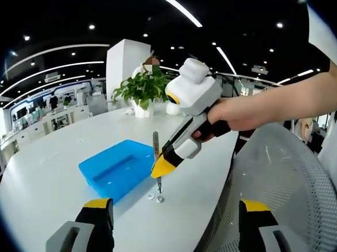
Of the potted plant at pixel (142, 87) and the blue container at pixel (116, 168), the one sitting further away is the potted plant.
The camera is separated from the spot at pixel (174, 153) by 7 in.
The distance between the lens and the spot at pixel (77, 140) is 19 in.
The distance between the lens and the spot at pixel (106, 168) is 11 in.
